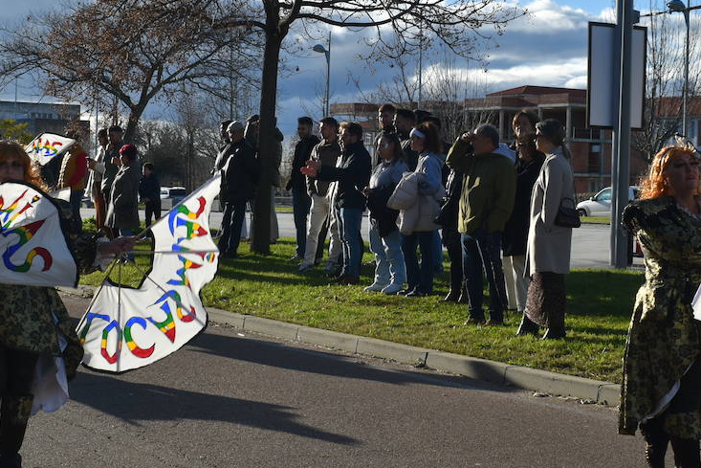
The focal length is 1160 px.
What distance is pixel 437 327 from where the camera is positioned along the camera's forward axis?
10686 mm

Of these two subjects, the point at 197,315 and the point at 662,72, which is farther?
the point at 662,72

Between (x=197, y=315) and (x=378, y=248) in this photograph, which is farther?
(x=378, y=248)

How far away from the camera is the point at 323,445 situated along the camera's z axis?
6741mm

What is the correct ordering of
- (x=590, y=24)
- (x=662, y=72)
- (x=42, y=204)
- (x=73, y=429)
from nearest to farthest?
(x=42, y=204) → (x=73, y=429) → (x=590, y=24) → (x=662, y=72)

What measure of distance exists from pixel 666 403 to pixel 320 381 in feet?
12.1

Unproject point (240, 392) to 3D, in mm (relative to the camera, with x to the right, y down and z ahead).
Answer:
(-787, 1134, 8330)

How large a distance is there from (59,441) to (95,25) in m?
13.3

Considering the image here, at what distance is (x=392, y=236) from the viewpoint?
1287 centimetres

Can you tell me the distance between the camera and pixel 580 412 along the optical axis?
7.88 metres

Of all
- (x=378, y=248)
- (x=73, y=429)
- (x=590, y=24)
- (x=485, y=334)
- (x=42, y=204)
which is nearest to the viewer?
(x=42, y=204)

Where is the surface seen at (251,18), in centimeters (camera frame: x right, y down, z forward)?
(-147, -318, 1701)

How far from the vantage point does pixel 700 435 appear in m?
5.72

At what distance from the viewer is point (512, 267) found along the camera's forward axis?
37.6 ft

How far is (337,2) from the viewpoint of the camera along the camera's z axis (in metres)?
16.6

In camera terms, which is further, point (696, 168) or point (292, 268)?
point (292, 268)

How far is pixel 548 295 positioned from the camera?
33.4ft

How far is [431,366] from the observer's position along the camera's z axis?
31.7ft

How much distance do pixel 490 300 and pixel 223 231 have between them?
6.21 meters

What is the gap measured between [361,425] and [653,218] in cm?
253

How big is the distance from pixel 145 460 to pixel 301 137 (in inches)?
367

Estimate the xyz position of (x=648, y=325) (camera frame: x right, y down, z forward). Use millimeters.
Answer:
(1479, 454, 5757)

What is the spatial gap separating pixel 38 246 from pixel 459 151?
6.39 meters
